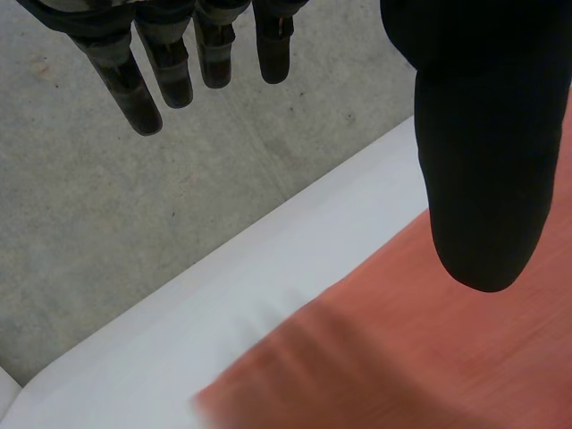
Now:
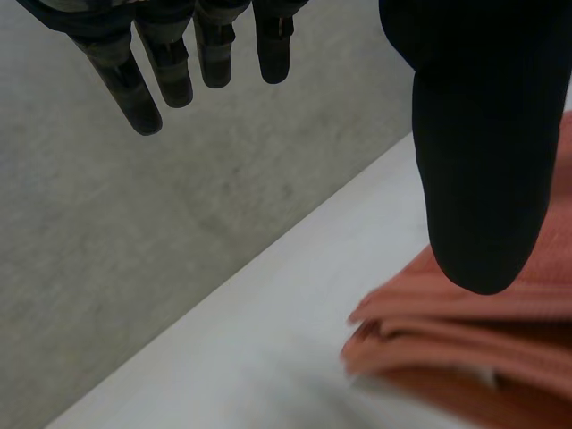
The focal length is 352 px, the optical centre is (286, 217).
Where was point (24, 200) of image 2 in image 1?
[113, 108]
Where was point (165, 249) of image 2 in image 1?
[233, 165]
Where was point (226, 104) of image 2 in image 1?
[297, 24]
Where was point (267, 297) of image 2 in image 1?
[330, 211]
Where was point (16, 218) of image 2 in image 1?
[106, 124]
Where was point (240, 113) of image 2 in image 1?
[310, 34]
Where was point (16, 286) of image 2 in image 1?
[107, 185]
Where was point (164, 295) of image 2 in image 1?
[230, 207]
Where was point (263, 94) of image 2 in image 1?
[334, 15]
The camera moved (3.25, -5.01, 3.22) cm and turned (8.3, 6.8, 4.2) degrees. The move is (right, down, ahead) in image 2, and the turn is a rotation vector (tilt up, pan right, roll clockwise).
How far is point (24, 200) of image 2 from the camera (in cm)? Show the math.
Same point in image 1: (113, 108)
Lens distortion: small
With the camera's turn undone = (113, 108) rotated by (-8.3, -6.8, -4.2) degrees = (58, 171)
Shift in x = 58 - 24 = 34 px
Pixels from centre = 58 - 286 = -228 px
Depth = (focal length * move right - pixels from centre * move ahead) / shift = (352 * 3.25 - (-228) * 3.22) / 34 = (1144 - (-734.16)) / 34 = 1878.16 / 34 = 55.2 cm
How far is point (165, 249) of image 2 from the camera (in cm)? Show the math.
Same point in image 1: (233, 165)
Lens distortion: small
With the camera's turn undone = (233, 165) rotated by (-8.3, -6.8, -4.2) degrees = (188, 221)
Shift in y = 221 - 249 = -28 px
Pixels from centre = 221 - 217 = 4 px
Depth = (focal length * move down - pixels from centre * move ahead) / shift = (352 * (-5.01) - 4 * 3.22) / (-28) = (-1763.52 - 12.88) / (-28) = -1776.4 / (-28) = 63.4 cm
